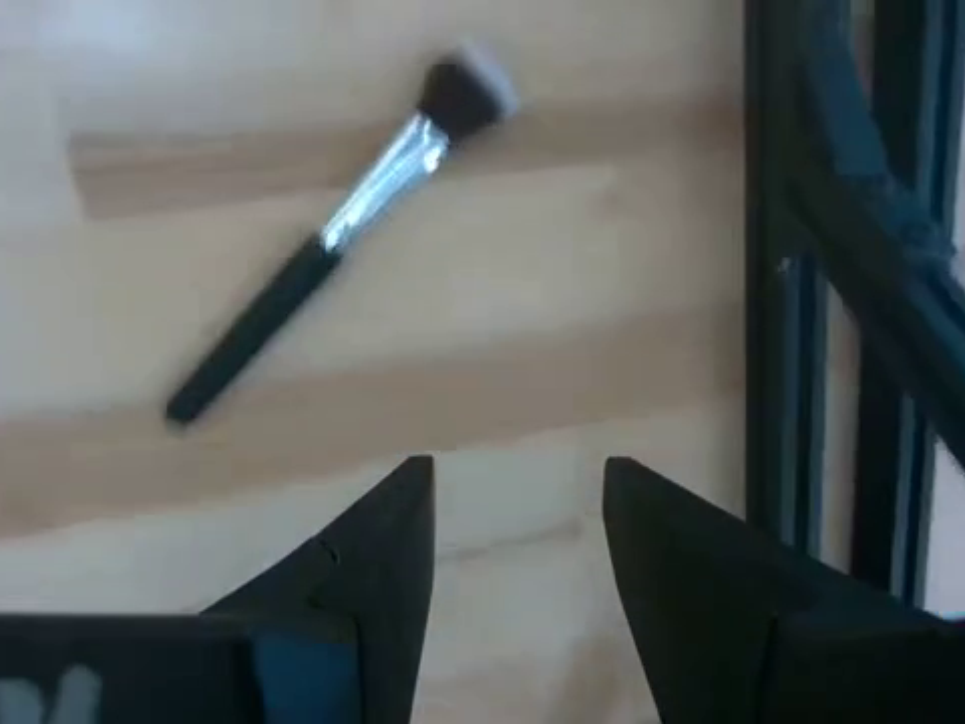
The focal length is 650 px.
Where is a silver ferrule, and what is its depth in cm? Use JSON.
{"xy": [413, 153], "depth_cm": 19.5}
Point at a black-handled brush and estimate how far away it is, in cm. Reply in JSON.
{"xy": [467, 103], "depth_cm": 19.5}
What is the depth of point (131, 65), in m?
0.176
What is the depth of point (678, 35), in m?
0.208
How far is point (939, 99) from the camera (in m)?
0.211
